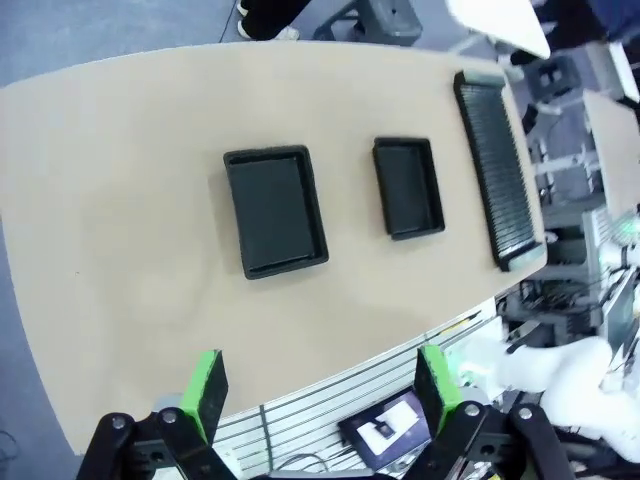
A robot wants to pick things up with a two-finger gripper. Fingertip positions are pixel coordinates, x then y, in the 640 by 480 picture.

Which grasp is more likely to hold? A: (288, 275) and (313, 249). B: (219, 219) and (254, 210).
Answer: B

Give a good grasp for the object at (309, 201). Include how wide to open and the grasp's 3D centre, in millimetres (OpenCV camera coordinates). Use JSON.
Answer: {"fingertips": [[227, 218], [247, 214]], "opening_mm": 32, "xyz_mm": [-126, -42, 535]}

